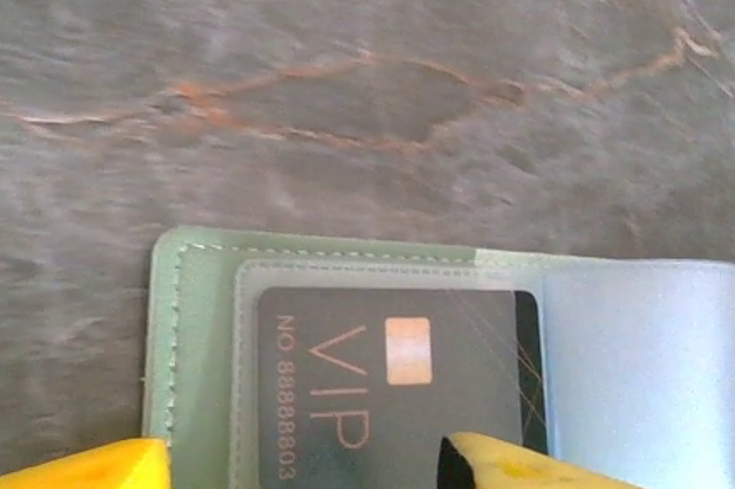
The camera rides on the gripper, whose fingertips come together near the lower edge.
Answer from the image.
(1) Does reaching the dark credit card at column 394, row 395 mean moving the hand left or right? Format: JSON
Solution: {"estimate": "right"}
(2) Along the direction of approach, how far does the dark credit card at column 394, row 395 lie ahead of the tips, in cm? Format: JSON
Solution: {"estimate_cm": 2.4}
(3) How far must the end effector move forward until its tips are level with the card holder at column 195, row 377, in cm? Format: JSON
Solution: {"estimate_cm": 1.4}
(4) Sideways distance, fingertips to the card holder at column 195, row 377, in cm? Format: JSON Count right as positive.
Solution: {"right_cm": -1.5}
